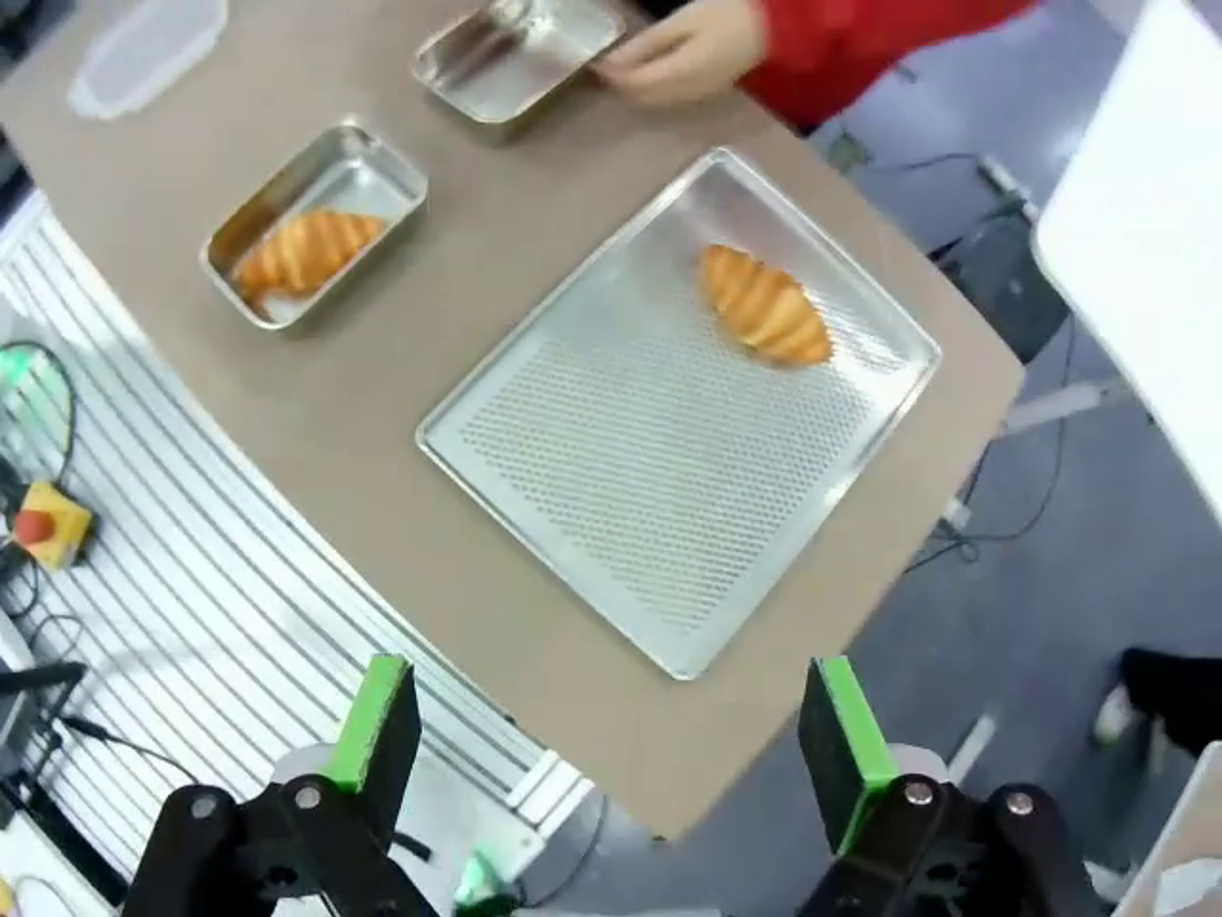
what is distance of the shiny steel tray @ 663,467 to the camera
23.0 in.
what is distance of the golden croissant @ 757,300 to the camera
22.4 in.
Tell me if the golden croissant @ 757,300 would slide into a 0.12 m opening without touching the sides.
Yes
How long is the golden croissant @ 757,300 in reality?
It's about 5.5 in long.
